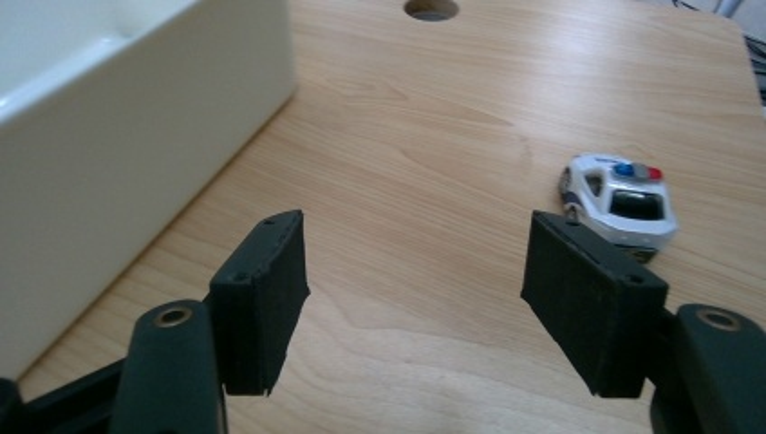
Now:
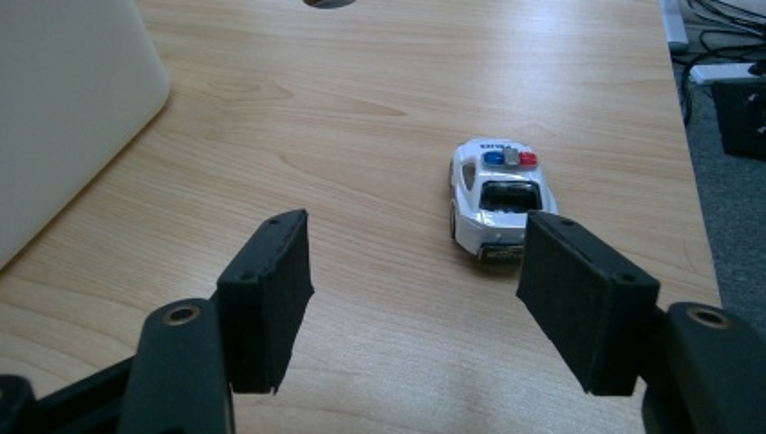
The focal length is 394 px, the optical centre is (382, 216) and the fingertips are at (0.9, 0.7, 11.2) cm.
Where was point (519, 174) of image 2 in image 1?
[644, 187]
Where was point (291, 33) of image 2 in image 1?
[398, 40]
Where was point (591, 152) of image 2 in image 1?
[688, 175]
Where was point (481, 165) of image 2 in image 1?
[610, 175]
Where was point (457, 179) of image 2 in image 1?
[580, 186]
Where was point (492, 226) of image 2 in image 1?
[619, 229]
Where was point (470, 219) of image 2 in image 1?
[599, 221]
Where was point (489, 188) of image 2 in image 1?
[618, 196]
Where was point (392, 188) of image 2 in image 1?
[508, 190]
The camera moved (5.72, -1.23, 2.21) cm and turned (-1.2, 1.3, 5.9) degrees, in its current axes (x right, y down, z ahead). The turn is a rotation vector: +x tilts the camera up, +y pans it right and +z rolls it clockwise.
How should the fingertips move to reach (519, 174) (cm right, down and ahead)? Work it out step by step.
Same point in image 1: (644, 187)
Lens distortion: small
Without the rotation = (644, 187) rotated by (1.2, -1.3, -5.9) degrees = (627, 153)
Parallax in x = 627 - 519 = 108 px
Pixels from centre = 627 - 382 = 245 px
Depth = (focal length · move right - pixels from centre · move ahead) / parallax = (394 · 5.72 - 245 · 2.21) / 108 = (2253.68 - 541.45) / 108 = 1712.23 / 108 = 15.9 cm
Right of the camera = (x - centre x) · depth / focal length = (519 - 382) · 15.9 / 394 = 5.5 cm
Down from the camera = (y - centre y) · depth / focal length = (174 - 216) · 15.9 / 394 = -1.7 cm
Offset = (right, down, depth) - fingertips = (5.5, -1.7, 15.9) - (0.9, 0.7, 11.2) = (4.6, -2.4, 4.7) cm
Would closing now pinch that exact spot? no
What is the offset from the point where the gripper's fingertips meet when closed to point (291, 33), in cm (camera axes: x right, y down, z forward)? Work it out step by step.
Same point in image 1: (398, 40)
Lens distortion: small
Without the rotation = (398, 40) rotated by (1.2, -1.3, -5.9) degrees = (370, 30)
Parallax in x = 370 - 291 = 79 px
Pixels from centre = 370 - 382 = -12 px
Depth = (focal length · move right - pixels from centre · move ahead) / parallax = (394 · 5.72 - (-12) · 2.21) / 79 = (2253.68 - (-26.52)) / 79 = 2280.2 / 79 = 28.9 cm
Right of the camera = (x - centre x) · depth / focal length = (291 - 382) · 28.9 / 394 = -6.7 cm
Down from the camera = (y - centre y) · depth / focal length = (33 - 216) · 28.9 / 394 = -13.4 cm
Offset = (right, down, depth) - fingertips = (-6.7, -13.4, 28.9) - (0.9, 0.7, 11.2) = (-7.6, -14.1, 17.7) cm
Would closing now pinch that exact spot? no
